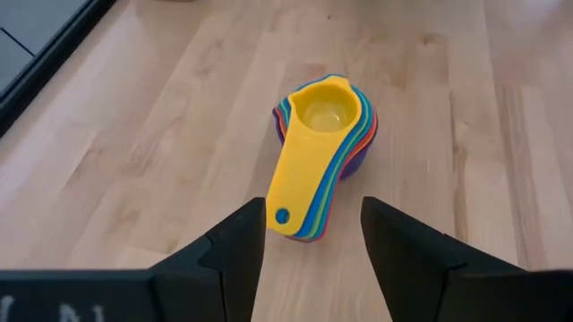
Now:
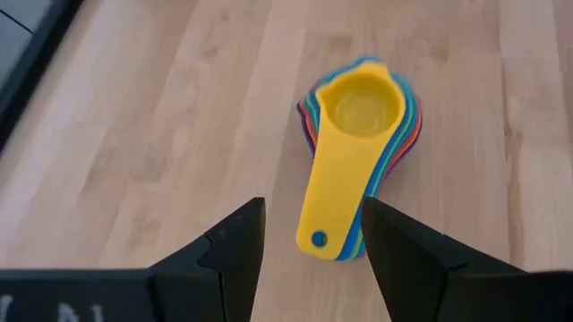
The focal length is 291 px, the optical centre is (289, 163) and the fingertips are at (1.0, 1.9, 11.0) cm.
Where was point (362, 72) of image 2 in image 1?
[327, 83]
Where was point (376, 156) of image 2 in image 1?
[335, 147]
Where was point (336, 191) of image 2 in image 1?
[299, 175]
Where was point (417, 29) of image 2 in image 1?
[382, 64]
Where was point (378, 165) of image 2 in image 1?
[336, 156]
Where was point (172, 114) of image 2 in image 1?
[162, 121]
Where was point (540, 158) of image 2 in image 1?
[482, 171]
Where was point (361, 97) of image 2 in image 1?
[327, 105]
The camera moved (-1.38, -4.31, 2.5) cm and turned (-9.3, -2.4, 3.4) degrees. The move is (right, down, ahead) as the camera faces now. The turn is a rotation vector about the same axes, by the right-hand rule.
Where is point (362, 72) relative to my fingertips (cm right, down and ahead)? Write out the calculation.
Match in image 1: (327, 83)
Lens distortion: small
With the camera's turn undone = (327, 83) rotated by (9.3, 2.4, -3.4) degrees = (336, 26)
Shift in y = 26 - 72 = -46 px
Pixels from centre = 26 - 163 = -137 px
Depth = (focal length * move down - pixels from centre * move ahead) / shift = (291 * (-4.31) - (-137) * 2.5) / (-46) = (-1254.21 - (-342.5)) / (-46) = -911.71 / (-46) = 19.8 cm
Right of the camera ~ 5.0 cm
Down from the camera ~ -6.3 cm
Offset = (right, down, depth) - fingertips = (5.0, -6.3, 19.8) - (1.0, 1.9, 11.0) = (4.0, -8.2, 8.8) cm
Between the fingers? no
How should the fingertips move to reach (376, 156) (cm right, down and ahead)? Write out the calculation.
Match in image 1: (335, 147)
Lens distortion: small
With the camera's turn undone = (335, 147) rotated by (9.3, 2.4, -3.4) degrees = (346, 95)
Shift in y = 95 - 156 = -61 px
Pixels from centre = 95 - 163 = -68 px
Depth = (focal length * move down - pixels from centre * move ahead) / shift = (291 * (-4.31) - (-68) * 2.5) / (-61) = (-1254.21 - (-170)) / (-61) = -1084.21 / (-61) = 17.8 cm
Right of the camera = (x - centre x) * depth / focal length = (376 - 289) * 17.8 / 291 = 5.3 cm
Down from the camera = (y - centre y) * depth / focal length = (156 - 163) * 17.8 / 291 = -0.4 cm
Offset = (right, down, depth) - fingertips = (5.3, -0.4, 17.8) - (1.0, 1.9, 11.0) = (4.3, -2.3, 6.8) cm
Between the fingers? no
